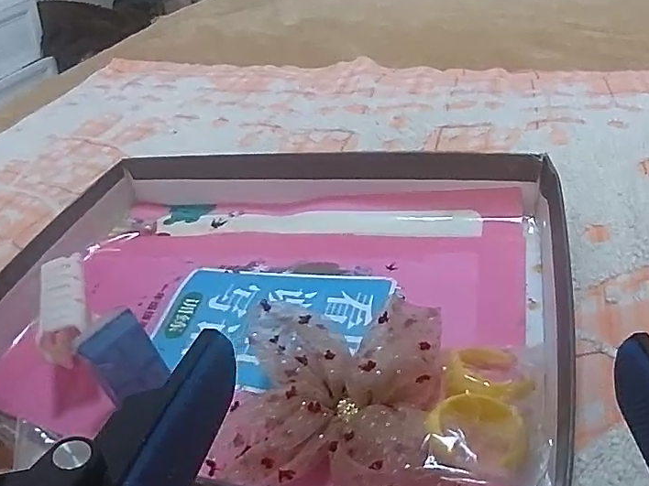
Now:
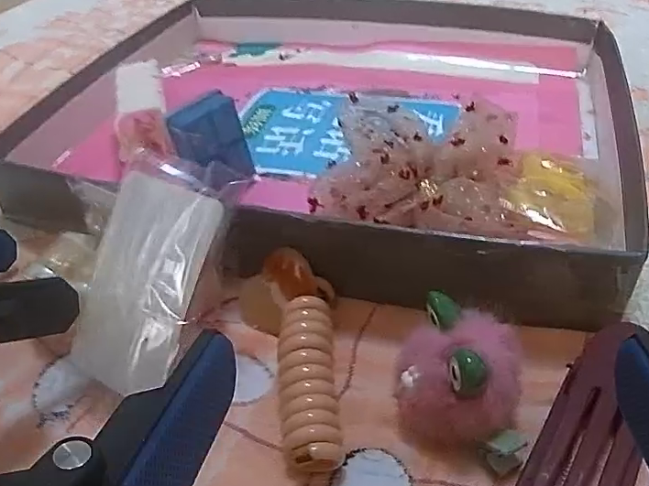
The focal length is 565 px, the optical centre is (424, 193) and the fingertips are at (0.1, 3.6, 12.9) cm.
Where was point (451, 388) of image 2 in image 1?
out of view
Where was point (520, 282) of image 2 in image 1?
out of view
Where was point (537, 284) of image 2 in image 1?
out of view
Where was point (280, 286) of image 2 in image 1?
out of view
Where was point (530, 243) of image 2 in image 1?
out of view
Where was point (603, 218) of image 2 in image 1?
[531, 442]
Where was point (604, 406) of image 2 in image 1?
out of view
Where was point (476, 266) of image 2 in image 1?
out of view
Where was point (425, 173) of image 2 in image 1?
[342, 393]
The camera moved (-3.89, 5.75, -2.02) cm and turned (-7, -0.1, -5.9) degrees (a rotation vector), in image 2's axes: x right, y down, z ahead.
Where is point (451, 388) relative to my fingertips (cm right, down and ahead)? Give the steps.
Same point in image 1: out of view, so can't triangulate
Depth by eye: about 14.5 cm
Right of the camera: about 0.7 cm
Down from the camera: about 5.2 cm
From the fingertips = (right, down, depth) - fingertips = (0.7, 5.2, 14.5) - (0.1, 3.6, 12.9) = (0.6, 1.6, 1.6) cm
Would closing now pinch that exact spot? no
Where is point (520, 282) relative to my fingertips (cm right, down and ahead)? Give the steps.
Same point in image 1: out of view, so can't triangulate
Depth by eye: about 18.2 cm
Right of the camera = (x - centre x) * depth / focal length = (520 - 424) * 18.2 / 565 = 3.1 cm
Down from the camera = (y - centre y) * depth / focal length = (282 - 193) * 18.2 / 565 = 2.9 cm
From the fingertips = (right, down, depth) - fingertips = (3.1, 2.9, 18.2) - (0.1, 3.6, 12.9) = (3.0, -0.7, 5.3) cm
Would closing now pinch that exact spot? no
